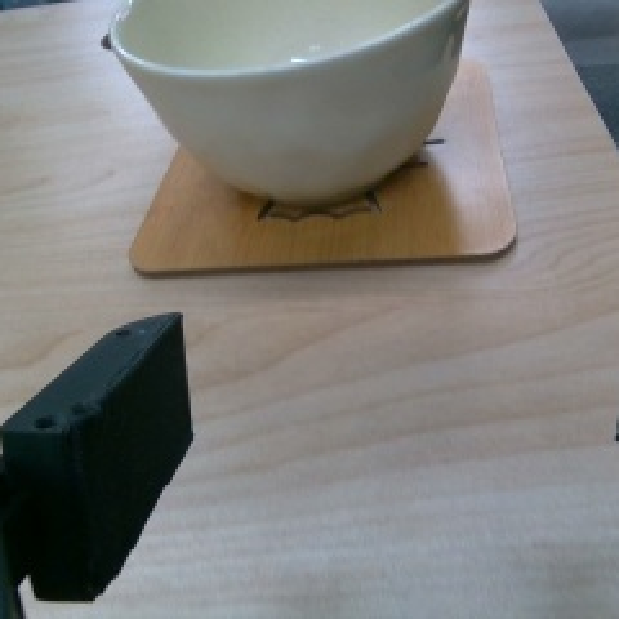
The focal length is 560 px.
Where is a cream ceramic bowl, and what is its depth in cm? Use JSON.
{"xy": [295, 86], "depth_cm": 15.1}
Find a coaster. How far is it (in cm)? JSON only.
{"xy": [434, 215], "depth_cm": 19.9}
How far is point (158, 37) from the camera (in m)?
0.21
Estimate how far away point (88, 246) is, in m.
0.22
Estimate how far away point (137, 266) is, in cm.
20.3
